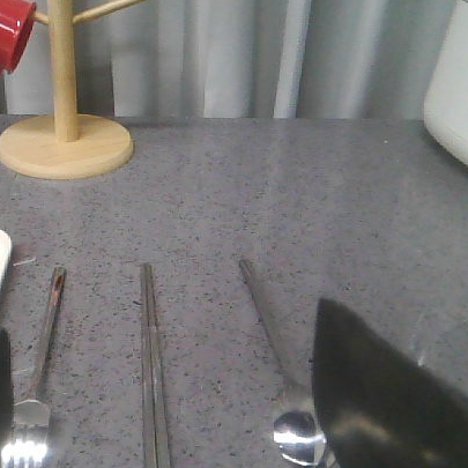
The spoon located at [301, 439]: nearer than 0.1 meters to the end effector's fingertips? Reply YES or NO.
NO
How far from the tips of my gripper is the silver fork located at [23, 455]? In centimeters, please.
I'd put it at 22.8 centimeters.
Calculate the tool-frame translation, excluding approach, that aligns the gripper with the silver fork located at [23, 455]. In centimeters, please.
Go 7.4 centimeters to the left and 16.2 centimeters down.
